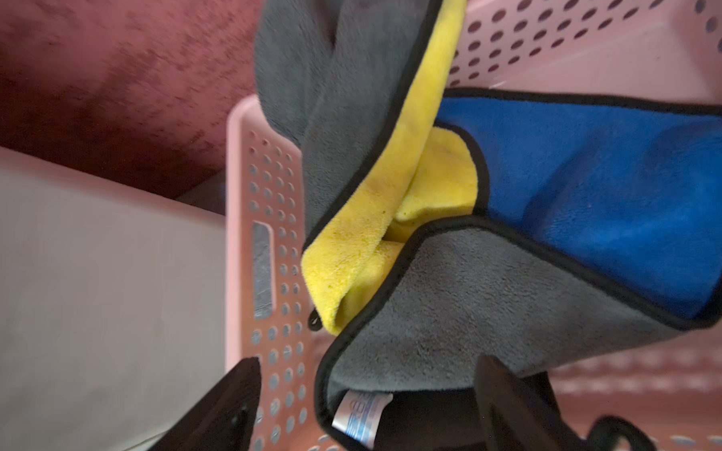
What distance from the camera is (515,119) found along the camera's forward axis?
20.6cm

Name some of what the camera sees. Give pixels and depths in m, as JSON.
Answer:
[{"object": "pink perforated basket", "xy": [275, 241], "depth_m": 0.234}]

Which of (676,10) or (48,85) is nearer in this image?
(676,10)

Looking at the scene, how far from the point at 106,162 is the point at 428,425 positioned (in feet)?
1.264

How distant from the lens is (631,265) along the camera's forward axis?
0.528 ft

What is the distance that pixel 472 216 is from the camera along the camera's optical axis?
182 millimetres

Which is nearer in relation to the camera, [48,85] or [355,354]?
[355,354]

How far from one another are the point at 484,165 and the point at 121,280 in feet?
0.920

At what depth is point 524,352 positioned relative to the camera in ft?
0.521

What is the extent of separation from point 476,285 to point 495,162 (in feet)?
0.293

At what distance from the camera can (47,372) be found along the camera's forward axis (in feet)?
0.532

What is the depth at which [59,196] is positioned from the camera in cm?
18.1

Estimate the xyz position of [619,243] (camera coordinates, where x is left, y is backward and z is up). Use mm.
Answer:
(-158, -163, -10)

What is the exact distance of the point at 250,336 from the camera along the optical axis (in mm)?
190

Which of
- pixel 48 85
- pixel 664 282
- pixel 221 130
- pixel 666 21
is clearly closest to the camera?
pixel 664 282

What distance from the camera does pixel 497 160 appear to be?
20.4cm

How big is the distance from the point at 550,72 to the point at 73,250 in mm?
362

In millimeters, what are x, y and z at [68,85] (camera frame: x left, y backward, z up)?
(234, -218, 105)
